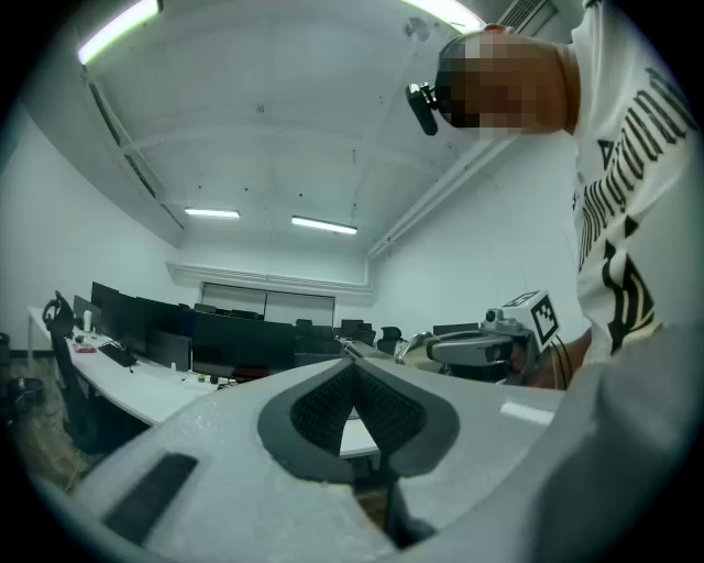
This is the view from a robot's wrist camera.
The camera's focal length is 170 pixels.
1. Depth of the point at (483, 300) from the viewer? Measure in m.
I'd say 1.628m.
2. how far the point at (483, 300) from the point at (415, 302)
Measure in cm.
I'd say 127.7cm.
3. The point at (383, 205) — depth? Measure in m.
Looks like 3.136m.
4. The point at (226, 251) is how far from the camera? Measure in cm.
About 361.4cm.
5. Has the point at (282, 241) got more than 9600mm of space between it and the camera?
no
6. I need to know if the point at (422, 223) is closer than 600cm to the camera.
yes
